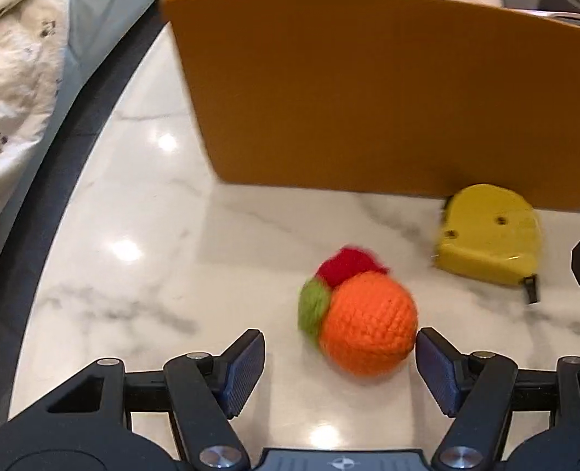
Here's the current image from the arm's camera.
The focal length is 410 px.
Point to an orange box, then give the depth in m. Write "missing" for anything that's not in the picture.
422,105, 0.156 meters
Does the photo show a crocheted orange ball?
yes
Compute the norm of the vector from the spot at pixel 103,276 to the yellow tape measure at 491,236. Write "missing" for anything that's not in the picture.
Close to 0.191 meters.
